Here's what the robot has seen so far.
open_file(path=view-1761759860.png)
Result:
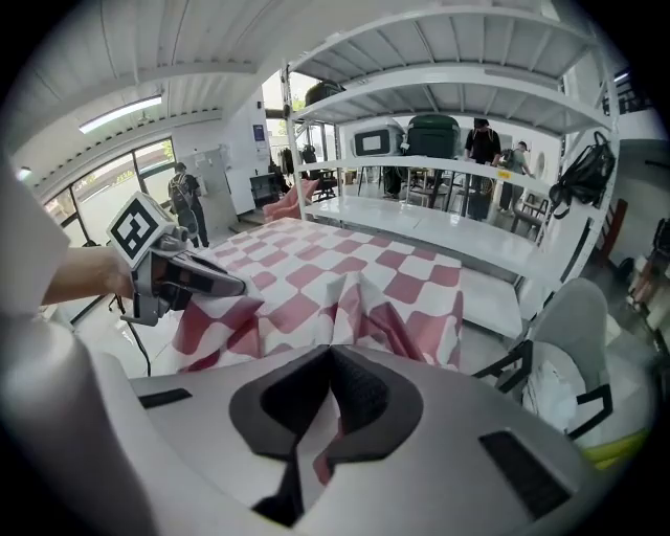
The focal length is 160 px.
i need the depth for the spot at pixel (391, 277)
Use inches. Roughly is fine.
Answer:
13 inches
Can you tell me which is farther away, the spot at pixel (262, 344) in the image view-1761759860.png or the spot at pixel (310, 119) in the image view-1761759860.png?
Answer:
the spot at pixel (310, 119) in the image view-1761759860.png
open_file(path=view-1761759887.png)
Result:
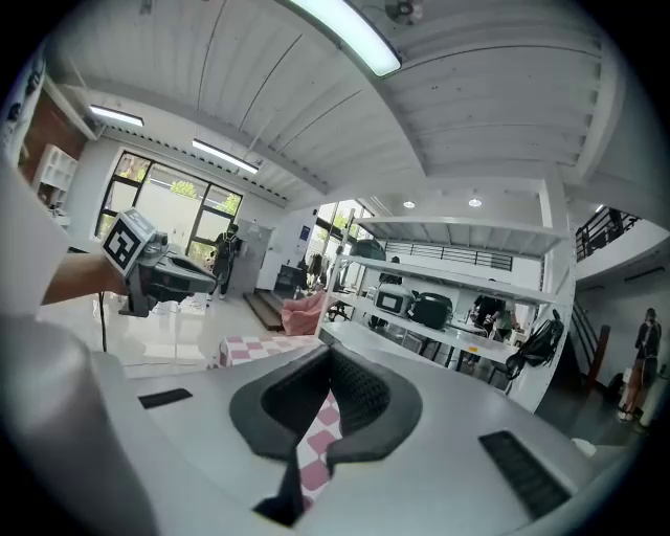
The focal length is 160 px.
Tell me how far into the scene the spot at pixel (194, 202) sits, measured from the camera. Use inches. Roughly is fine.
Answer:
119 inches
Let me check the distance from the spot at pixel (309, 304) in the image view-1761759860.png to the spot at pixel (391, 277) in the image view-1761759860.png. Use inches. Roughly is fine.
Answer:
7 inches
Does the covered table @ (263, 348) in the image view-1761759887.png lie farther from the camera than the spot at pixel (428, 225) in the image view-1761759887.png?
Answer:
no
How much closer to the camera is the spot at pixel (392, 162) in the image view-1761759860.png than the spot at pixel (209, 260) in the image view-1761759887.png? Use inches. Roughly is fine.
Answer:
103 inches
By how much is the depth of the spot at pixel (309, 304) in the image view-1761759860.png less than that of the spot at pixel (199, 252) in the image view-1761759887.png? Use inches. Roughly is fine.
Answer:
119 inches
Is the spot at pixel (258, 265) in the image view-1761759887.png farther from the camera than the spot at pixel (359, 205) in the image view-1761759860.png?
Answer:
yes
